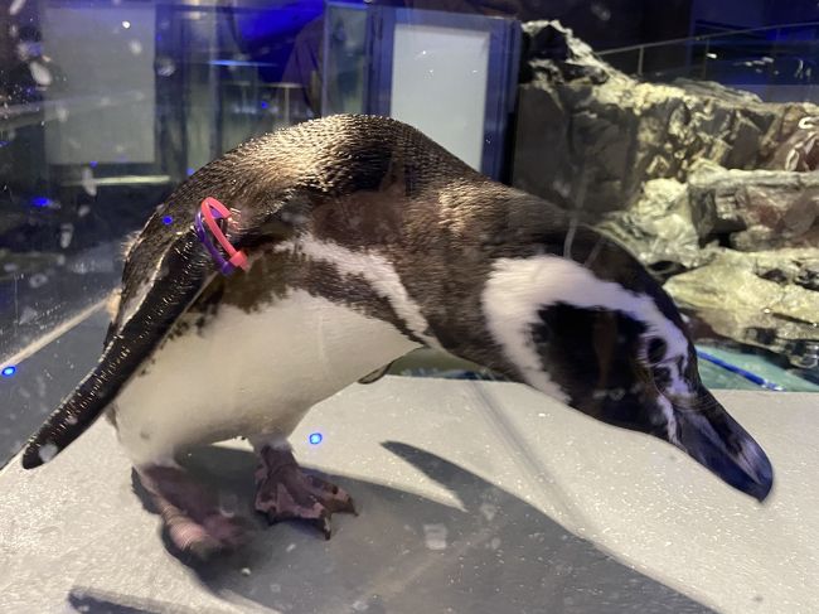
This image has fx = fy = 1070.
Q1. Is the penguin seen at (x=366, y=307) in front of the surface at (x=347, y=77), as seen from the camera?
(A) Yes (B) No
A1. A

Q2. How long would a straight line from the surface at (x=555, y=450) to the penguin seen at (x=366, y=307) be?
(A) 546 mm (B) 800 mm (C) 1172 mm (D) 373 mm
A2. D

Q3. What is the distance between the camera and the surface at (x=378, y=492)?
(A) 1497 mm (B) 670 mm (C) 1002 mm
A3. C

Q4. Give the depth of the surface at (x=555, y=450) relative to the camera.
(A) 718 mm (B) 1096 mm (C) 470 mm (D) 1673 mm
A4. B

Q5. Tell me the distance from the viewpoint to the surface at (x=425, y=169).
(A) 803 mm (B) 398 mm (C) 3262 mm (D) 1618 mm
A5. A

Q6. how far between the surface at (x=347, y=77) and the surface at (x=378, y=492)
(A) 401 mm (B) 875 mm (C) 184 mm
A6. A

